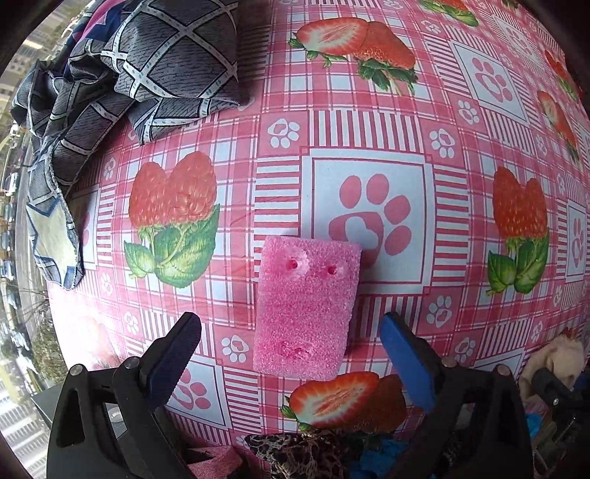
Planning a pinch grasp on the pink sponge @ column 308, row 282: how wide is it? I'd estimate 4.1 cm.
